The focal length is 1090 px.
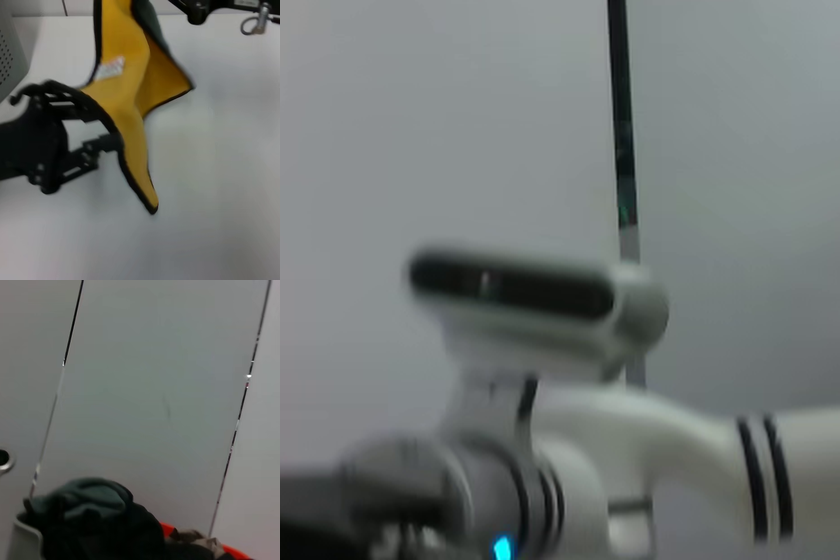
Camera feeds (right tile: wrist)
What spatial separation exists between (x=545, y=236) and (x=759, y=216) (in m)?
0.700

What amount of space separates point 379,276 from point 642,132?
76.7cm

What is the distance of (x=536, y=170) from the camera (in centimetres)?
87.6

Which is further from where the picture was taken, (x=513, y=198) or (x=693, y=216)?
(x=693, y=216)

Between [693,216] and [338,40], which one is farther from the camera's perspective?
[693,216]

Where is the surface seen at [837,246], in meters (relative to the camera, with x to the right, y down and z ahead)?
(0.375, -0.047, 1.492)

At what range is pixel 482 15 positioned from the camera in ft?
2.945

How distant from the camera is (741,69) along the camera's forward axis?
157.9 centimetres

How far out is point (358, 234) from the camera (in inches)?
33.87

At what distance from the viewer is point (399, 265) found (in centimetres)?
85.8

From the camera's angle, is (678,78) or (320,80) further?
(678,78)

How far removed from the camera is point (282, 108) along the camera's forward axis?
87.7 centimetres

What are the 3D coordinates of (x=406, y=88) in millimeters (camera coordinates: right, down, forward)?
(-124, -155, 884)

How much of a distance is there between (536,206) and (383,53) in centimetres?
17.9

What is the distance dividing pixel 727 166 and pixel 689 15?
0.253 meters

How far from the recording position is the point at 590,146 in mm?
881

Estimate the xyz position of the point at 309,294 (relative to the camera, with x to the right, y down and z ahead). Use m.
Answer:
(-0.194, 0.011, 0.849)

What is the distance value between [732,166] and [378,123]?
75.7 cm

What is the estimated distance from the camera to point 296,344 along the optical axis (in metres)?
0.841

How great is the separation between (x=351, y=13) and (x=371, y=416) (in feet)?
1.085

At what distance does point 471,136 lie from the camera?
87.8 cm
